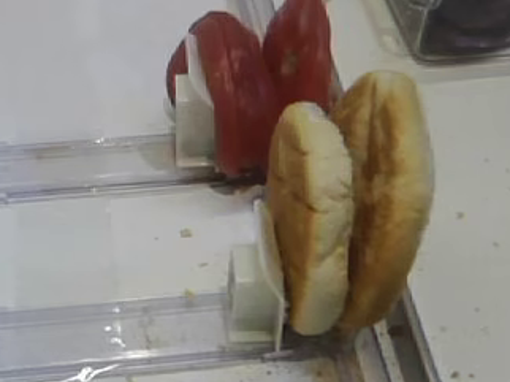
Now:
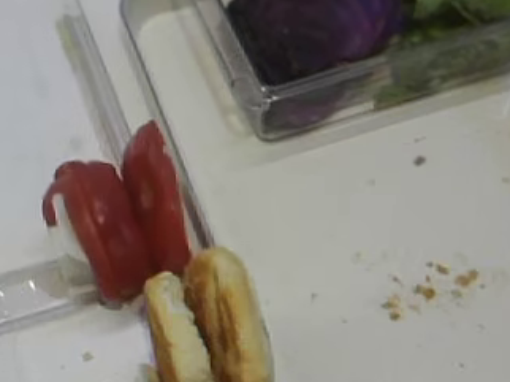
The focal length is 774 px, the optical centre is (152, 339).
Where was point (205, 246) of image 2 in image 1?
hidden
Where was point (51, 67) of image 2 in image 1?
out of view
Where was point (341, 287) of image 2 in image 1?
[494, 211]
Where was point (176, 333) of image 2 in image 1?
[315, 140]
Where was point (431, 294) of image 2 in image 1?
out of view
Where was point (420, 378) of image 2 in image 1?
out of view
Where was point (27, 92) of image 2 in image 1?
out of view
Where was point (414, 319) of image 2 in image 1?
out of view
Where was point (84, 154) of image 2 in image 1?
hidden
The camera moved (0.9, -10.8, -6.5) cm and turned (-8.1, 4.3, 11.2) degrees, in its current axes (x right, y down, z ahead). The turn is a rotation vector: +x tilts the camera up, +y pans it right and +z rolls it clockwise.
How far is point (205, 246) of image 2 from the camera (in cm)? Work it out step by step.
Match in image 1: hidden, so can't triangulate
Estimated depth ≈ 43.0 cm
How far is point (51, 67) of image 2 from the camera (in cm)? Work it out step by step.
Match in image 1: out of view, so can't triangulate
Estimated depth ≈ 49.8 cm
